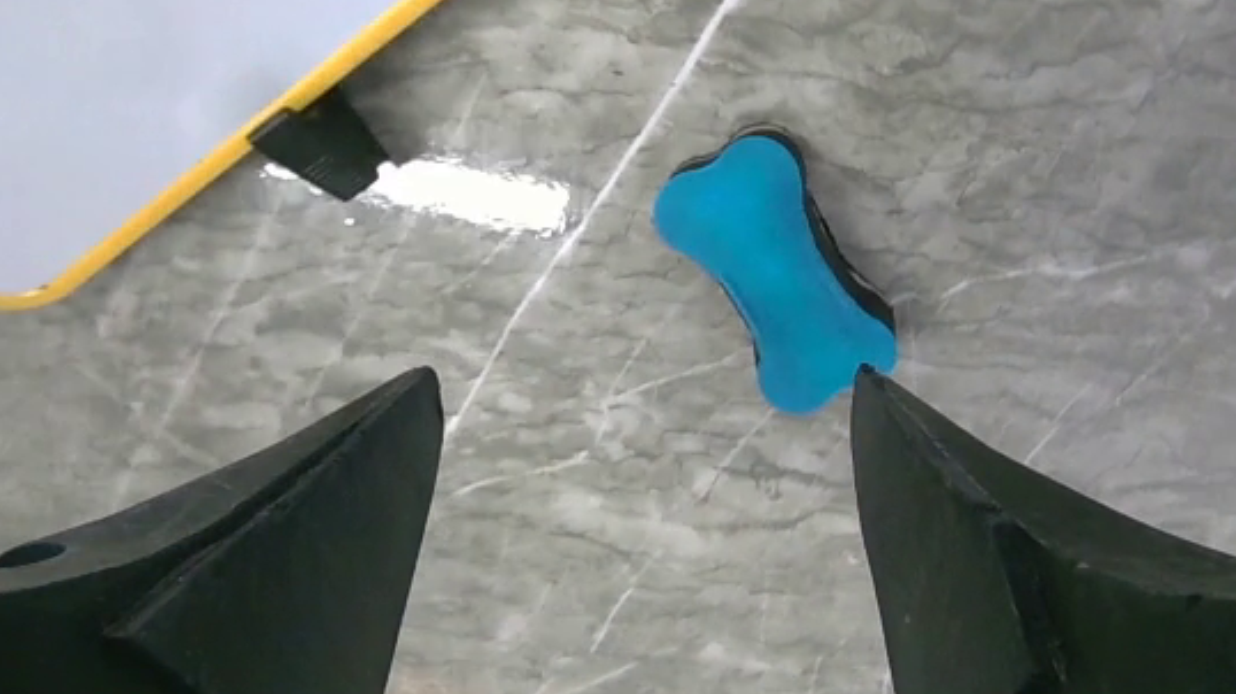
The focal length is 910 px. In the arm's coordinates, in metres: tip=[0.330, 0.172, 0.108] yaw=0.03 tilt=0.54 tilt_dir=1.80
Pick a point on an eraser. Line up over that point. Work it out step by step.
Eraser: at (775, 272)
Where the gripper would land: (693, 242)
Gap right in the picture ≈ 0.020 m
Gap up in the picture ≈ -0.007 m
Picture right, in the arm's axes = (cos(yaw), sin(yaw)) = (cos(0.03), sin(0.03)) = (1.000, 0.030)
Picture up, in the arm's axes = (-sin(yaw), cos(yaw)) = (-0.030, 1.000)
Move = gap right × picture right + gap up × picture up = 0.020 × (1.000, 0.030) + (-0.007) × (-0.030, 1.000) = (0.020, -0.006) m
Goal = tip + move = (0.330, 0.172) + (0.020, -0.006) = (0.350, 0.166) m
Distance to move = √(0.020² + (-0.006)²) = 0.021 m
Lined up before the move (within 0.02 m)? 0.021 ≥ 0.02, so no
